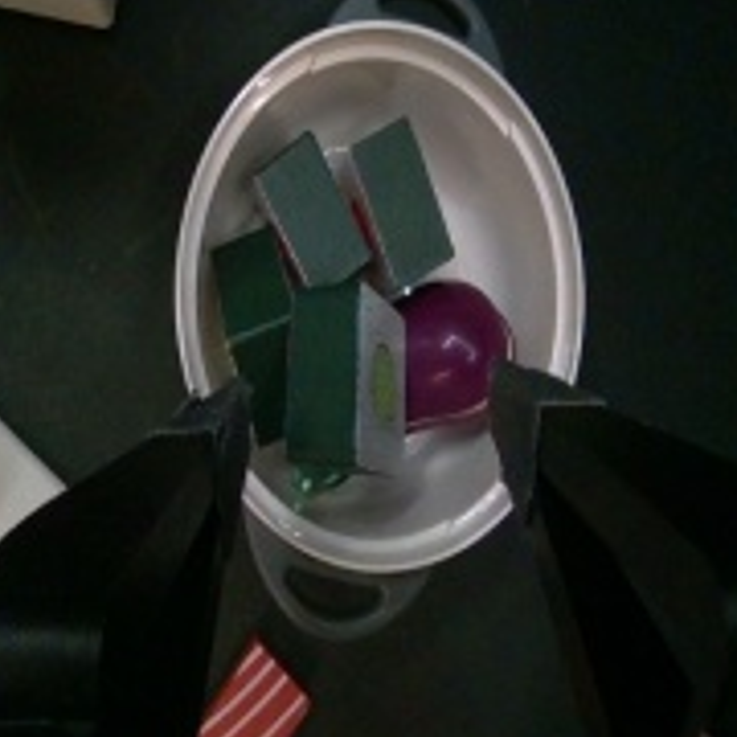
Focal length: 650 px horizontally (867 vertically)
The distance between the camera and the surface at (636,329) comes out to 10in.
The surface at (6,386) is at a depth of 8in.
The surface at (120,345) is at a depth of 9in.
Measured from the camera, the surface at (112,157) is 9in away.
From the lens, the surface at (734,223) is about 10in away.
